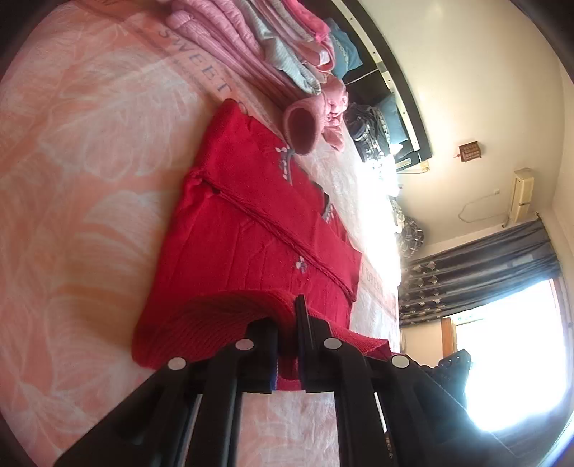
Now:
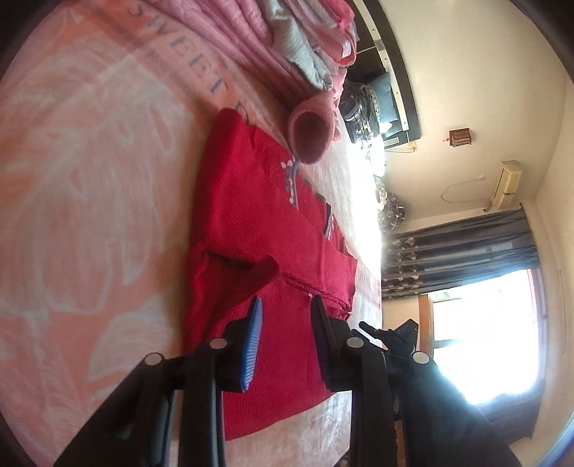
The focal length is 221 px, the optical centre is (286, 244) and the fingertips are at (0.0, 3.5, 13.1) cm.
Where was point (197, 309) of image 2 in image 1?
[183, 209]
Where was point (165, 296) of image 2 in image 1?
[162, 195]
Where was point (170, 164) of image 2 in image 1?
[184, 124]
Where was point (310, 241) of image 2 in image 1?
[302, 212]
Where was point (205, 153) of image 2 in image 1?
[209, 124]
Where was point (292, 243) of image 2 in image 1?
[283, 205]
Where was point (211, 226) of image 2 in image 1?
[207, 162]
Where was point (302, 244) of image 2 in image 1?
[293, 210]
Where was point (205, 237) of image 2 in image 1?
[200, 166]
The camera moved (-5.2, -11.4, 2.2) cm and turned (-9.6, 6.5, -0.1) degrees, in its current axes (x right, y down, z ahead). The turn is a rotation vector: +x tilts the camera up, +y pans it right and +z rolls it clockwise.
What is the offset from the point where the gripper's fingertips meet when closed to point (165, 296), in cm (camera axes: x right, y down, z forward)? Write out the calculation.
Match in image 1: (162, 195)
Lens distortion: too large to triangulate
Depth by eye ≈ 13.8 cm
Right of the camera ≈ -8.7 cm
Down from the camera ≈ 3.7 cm
Offset = (right, down, depth) - fingertips = (-8.7, 3.7, 13.8) - (0.0, 3.5, 13.1) = (-8.7, 0.2, 0.7) cm
Would closing now pinch that exact spot? no
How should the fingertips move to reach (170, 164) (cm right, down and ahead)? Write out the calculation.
Match in image 1: (184, 124)
Lens distortion: too large to triangulate
Depth by eye ≈ 15.4 cm
Right of the camera ≈ -9.4 cm
Down from the camera ≈ -6.5 cm
Offset = (right, down, depth) - fingertips = (-9.4, -6.5, 15.4) - (0.0, 3.5, 13.1) = (-9.4, -10.0, 2.3) cm
Would closing now pinch that exact spot? no
